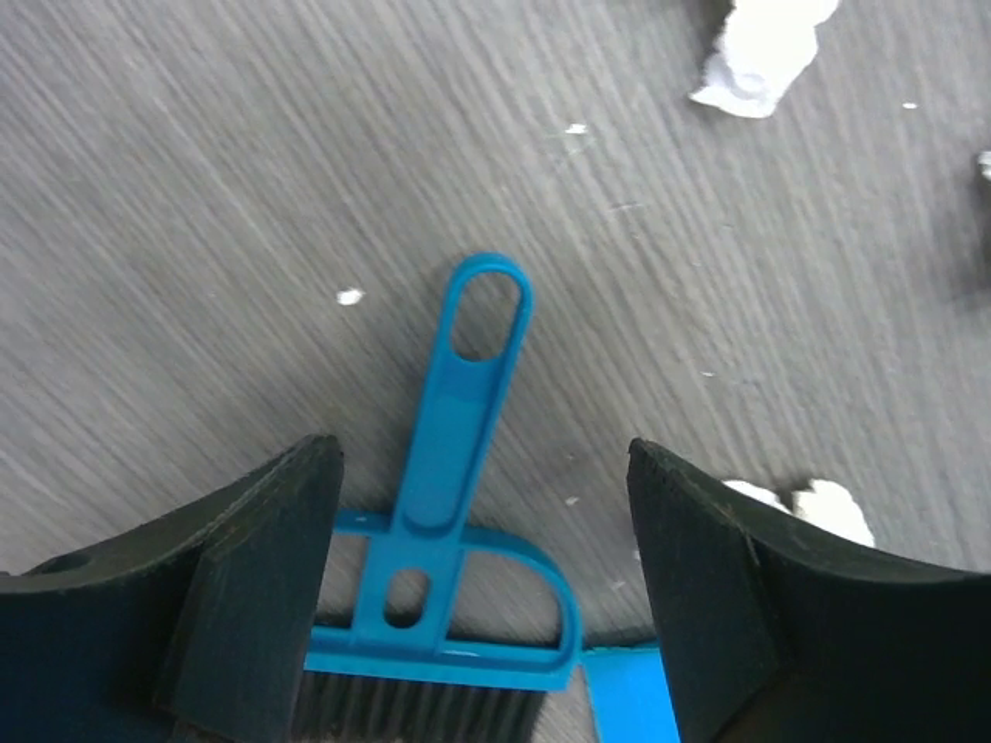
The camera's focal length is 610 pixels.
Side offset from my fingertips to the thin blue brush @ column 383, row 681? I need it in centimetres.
3.1 cm to the left, approximately.
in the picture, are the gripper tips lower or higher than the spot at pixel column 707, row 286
In the picture, the gripper tips appear lower than the spot at pixel column 707, row 286.
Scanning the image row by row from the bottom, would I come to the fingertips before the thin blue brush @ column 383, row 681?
No.
